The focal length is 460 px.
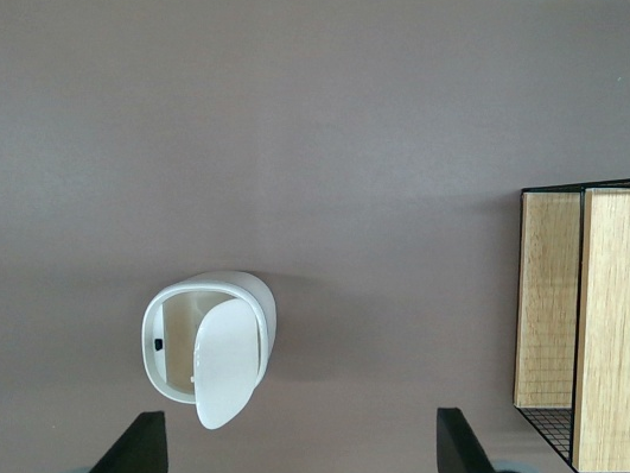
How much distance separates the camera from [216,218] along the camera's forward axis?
609mm

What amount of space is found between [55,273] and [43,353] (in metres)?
0.112

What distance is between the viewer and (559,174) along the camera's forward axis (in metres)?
0.587

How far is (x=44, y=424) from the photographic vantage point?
638 millimetres

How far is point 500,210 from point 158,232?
1.483 ft

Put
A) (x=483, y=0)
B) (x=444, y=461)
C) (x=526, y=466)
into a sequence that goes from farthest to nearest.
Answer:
(x=526, y=466) > (x=483, y=0) > (x=444, y=461)

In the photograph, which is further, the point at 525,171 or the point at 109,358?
the point at 109,358

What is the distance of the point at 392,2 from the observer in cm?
58.0

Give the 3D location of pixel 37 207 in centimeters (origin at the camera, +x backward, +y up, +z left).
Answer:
(-61.7, 3.8, 36.6)

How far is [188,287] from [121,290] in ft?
0.639

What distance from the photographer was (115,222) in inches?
24.19

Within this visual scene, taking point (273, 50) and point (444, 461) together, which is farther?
point (273, 50)

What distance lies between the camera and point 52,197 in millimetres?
615

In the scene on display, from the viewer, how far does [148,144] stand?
60.5cm

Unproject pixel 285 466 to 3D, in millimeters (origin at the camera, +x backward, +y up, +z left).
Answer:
(-630, -321, 41)

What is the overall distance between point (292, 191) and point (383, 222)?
12.6 cm

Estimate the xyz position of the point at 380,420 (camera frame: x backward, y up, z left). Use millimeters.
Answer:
(-620, -253, -90)

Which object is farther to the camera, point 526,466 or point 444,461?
point 526,466

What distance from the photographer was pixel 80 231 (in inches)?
24.29

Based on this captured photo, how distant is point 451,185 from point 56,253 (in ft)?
1.743

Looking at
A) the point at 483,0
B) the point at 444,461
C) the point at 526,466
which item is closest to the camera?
the point at 444,461

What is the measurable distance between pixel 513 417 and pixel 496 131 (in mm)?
390

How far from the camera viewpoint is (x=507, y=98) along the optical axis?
22.94 inches
